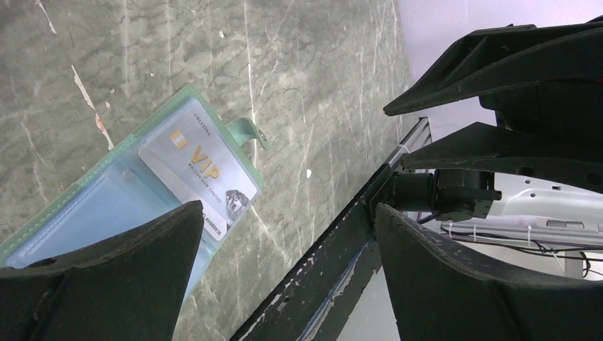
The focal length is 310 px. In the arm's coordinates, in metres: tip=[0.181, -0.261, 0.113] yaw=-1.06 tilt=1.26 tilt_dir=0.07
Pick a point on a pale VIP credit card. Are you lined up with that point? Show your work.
Pale VIP credit card: pixel (185, 153)
Going straight down, the gripper lands at: (173, 210)
Offset right in the picture ≈ -0.003 m
Offset up in the picture ≈ 0.038 m
Picture right, in the arm's axes = (cos(yaw), sin(yaw)) = (cos(-1.06), sin(-1.06)) = (0.489, -0.872)
Picture up, in the arm's axes = (-sin(yaw), cos(yaw)) = (0.872, 0.489)
Move = offset right × picture right + offset up × picture up = -0.003 × (0.489, -0.872) + 0.038 × (0.872, 0.489) = (0.032, 0.021) m
Target = tip + move = (0.181, -0.261) + (0.032, 0.021) = (0.213, -0.240) m
Distance to move = √(0.032² + 0.021²) = 0.038 m
Lined up (within 0.02 m)? 0.038 ≥ 0.02, so no
